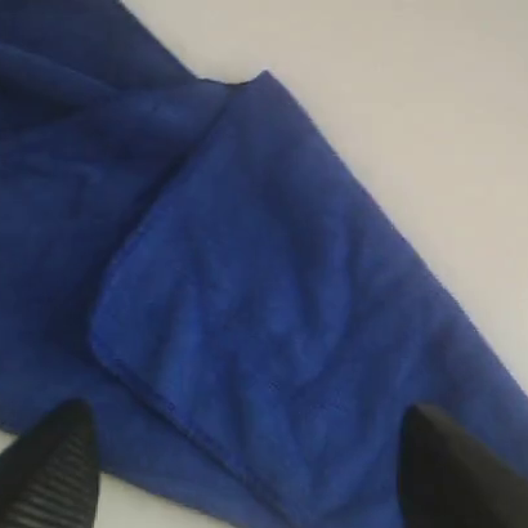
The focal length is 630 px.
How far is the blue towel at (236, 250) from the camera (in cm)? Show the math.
Physical span ≈ 16.9 cm
Endpoints: (130, 480), (301, 110)
Span in the image = sqrt((301 - 130)^2 + (480 - 110)^2) = 408 px
Distance = focal length * physical span / span in the image = 630 * 16.9 / 408 = 26.1 cm
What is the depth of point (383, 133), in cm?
28.0
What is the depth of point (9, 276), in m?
0.256
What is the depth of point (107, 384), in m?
0.249
